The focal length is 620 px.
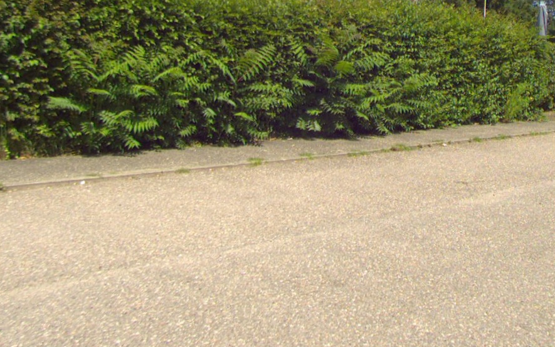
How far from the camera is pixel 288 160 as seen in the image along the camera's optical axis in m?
8.34

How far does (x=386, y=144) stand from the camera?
9786 millimetres

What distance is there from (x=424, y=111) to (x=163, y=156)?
5.94 m

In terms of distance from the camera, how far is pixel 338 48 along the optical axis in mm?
10092

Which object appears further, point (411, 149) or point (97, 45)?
point (411, 149)

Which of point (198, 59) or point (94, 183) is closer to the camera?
point (94, 183)

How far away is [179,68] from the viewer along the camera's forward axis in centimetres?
888

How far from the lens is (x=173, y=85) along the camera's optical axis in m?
8.62

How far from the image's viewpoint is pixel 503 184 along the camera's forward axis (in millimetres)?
7475

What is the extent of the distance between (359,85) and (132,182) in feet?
15.5

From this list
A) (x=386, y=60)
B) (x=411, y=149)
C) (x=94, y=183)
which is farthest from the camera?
(x=386, y=60)

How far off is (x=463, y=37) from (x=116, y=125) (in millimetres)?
7959

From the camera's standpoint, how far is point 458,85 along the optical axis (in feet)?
43.0

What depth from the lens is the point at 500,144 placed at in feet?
34.9

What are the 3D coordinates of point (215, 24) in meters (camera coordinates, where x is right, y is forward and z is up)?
(-0.93, 9.14, 2.14)

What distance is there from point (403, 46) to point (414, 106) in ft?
3.76

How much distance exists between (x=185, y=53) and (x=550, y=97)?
1162 cm

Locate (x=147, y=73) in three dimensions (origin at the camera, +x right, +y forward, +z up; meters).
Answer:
(-1.76, 8.45, 1.30)

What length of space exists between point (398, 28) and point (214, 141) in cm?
422

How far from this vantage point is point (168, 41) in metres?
8.75

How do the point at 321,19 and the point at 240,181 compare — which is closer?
the point at 240,181

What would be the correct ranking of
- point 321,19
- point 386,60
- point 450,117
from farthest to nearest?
1. point 450,117
2. point 386,60
3. point 321,19

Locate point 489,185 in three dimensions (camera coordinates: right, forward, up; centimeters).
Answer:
(252, 736, -13)
